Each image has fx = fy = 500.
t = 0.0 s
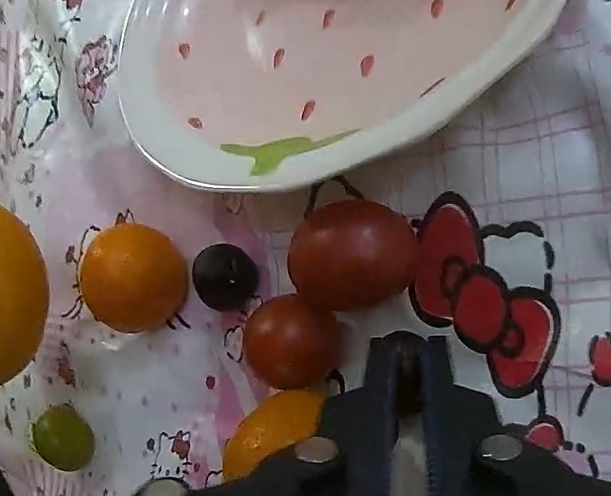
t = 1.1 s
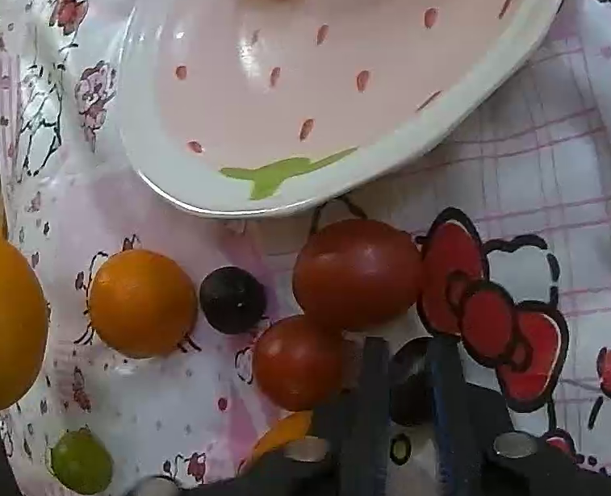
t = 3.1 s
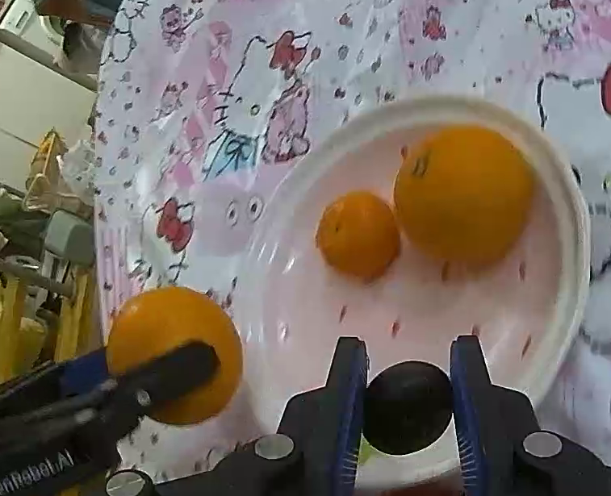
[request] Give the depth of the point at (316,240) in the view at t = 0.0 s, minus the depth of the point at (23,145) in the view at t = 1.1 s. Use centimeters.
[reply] -14.4 cm
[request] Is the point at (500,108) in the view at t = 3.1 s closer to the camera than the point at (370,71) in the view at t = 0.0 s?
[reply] no
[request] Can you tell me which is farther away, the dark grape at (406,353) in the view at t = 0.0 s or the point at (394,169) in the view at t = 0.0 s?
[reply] the point at (394,169) in the view at t = 0.0 s
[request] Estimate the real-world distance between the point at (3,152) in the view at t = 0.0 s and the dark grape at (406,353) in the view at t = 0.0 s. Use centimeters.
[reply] 32.1 cm
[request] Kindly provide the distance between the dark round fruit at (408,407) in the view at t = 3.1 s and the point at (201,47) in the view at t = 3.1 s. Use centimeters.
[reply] 42.1 cm
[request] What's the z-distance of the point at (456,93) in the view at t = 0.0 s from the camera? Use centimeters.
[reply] 11.3 cm
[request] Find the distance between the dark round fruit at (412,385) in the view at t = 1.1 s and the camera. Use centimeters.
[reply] 12.1 cm
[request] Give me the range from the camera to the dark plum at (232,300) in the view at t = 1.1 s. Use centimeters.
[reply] 17.1 cm
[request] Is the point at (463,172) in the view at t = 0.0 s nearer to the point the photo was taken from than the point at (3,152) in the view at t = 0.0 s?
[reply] yes
